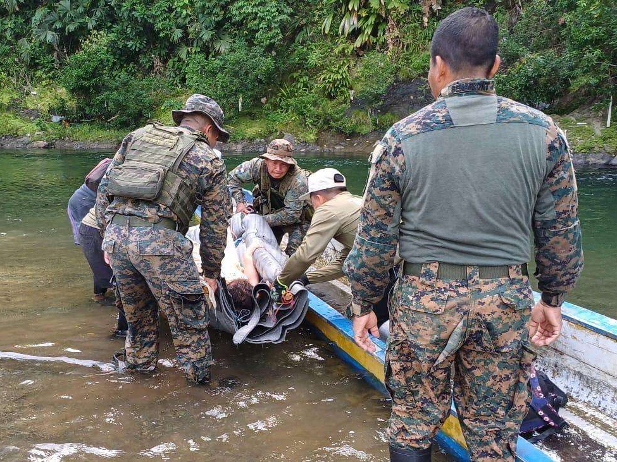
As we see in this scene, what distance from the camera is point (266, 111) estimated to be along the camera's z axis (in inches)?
905

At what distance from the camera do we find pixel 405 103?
20839 millimetres

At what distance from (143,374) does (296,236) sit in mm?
2641

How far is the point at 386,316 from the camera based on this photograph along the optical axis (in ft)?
13.9

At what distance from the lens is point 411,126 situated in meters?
1.94

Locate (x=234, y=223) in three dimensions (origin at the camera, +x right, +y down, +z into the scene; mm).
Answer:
(-809, -83, 5903)

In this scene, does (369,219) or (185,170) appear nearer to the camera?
(369,219)

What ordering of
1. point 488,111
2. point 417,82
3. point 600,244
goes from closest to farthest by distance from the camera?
point 488,111 < point 600,244 < point 417,82

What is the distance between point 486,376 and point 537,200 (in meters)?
0.68

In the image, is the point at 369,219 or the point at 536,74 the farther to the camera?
the point at 536,74

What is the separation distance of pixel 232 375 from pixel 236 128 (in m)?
19.4

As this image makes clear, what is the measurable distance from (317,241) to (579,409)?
1.97m

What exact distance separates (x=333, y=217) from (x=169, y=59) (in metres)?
23.6

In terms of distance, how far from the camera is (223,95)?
2219cm

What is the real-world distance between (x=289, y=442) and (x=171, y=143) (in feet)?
6.20

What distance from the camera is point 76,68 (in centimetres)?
2293

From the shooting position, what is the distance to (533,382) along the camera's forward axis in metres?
2.89

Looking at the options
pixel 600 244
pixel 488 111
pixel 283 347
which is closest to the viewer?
pixel 488 111

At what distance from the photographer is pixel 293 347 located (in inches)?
168

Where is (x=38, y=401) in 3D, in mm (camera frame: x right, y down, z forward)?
(-1629, 1032, 3269)

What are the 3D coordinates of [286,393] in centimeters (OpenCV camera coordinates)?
(-14, 106, 352)

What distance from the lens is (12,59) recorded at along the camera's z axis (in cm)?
2559

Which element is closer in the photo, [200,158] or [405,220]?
[405,220]
